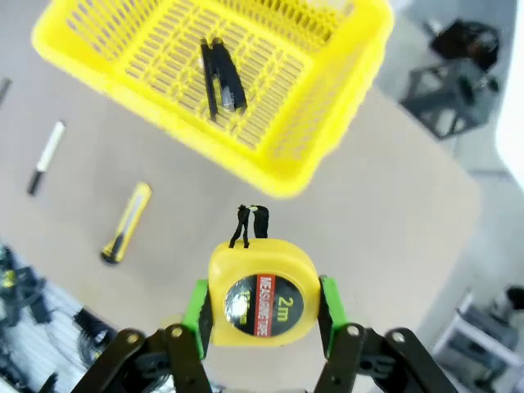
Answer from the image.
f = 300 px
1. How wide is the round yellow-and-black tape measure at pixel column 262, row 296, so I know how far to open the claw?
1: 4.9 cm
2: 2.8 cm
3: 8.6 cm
1
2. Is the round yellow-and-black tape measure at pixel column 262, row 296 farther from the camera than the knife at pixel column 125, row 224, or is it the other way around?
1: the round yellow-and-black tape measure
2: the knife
2
